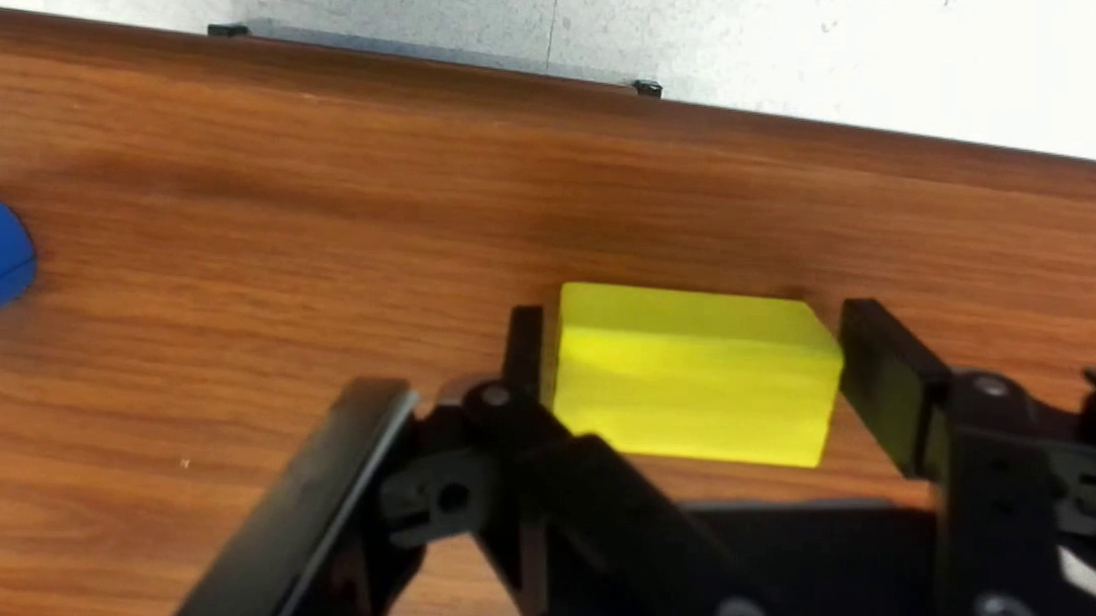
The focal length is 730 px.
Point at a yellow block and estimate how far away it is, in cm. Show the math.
Location: (698, 375)
Endpoints: (556, 363), (836, 387)
Size in pixels = √((836 - 556)² + (387 - 363)²) = 281 px
Real size ≈ 6.0 cm
Depth = focal length · real size / size in pixels = 730 · 6.0 / 281 = 15.6 cm
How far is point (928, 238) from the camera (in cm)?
17.5
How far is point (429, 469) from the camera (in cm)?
11.1
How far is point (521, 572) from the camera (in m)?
0.105
